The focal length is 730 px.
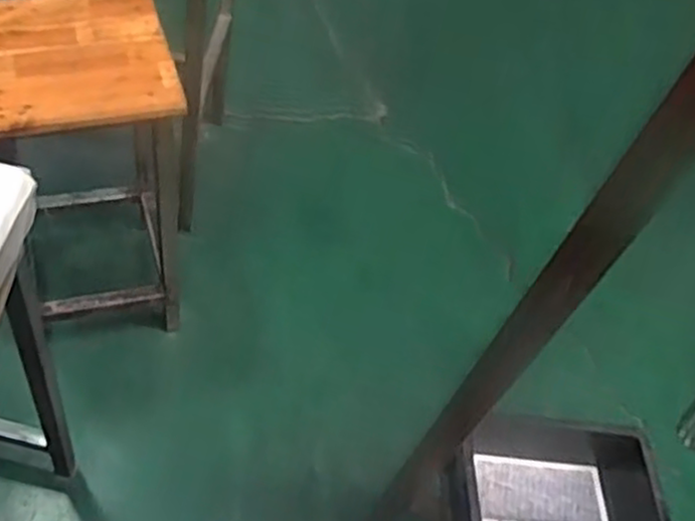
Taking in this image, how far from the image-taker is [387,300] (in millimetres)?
1682

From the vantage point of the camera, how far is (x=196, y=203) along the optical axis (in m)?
1.711

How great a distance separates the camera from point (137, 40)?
42.50 inches

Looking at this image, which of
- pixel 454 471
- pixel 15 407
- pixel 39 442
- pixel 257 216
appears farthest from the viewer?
pixel 257 216

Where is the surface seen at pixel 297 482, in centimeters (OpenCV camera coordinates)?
(-9.9, 40.4, 134.8)

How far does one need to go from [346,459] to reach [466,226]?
685 mm

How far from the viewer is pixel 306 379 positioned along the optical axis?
58.66 inches

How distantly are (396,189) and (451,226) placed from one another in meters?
0.169

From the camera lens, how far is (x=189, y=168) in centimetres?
143.2

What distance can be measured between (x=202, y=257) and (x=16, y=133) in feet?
2.379

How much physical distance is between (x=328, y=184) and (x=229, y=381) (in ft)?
2.051

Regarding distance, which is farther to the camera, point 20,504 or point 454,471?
point 20,504

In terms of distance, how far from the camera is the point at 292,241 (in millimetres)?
1758

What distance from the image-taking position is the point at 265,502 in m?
1.317

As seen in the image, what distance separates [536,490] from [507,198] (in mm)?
914

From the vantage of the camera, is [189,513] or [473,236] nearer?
[189,513]

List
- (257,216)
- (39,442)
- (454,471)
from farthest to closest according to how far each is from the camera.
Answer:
(257,216), (39,442), (454,471)

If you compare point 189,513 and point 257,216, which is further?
point 257,216

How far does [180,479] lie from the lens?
4.296 ft

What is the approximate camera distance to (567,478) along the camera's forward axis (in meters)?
1.096

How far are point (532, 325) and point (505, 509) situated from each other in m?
0.474

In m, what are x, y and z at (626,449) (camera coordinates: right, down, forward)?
(0.372, 0.261, 1.106)

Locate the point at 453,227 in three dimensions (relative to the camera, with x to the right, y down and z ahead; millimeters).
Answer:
(235, -78, 1817)
